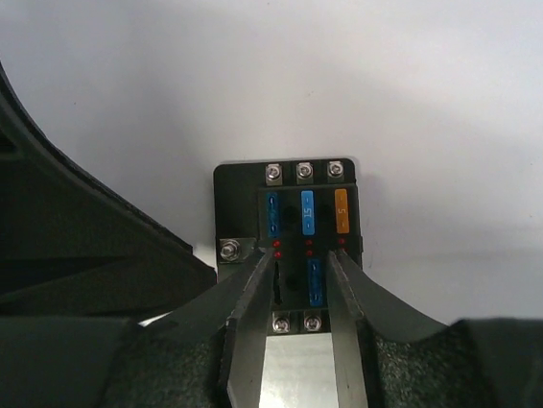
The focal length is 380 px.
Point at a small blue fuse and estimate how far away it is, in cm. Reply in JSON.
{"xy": [307, 194], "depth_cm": 16.5}
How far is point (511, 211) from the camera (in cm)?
19.2
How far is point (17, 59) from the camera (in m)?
0.192
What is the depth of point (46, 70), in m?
0.192
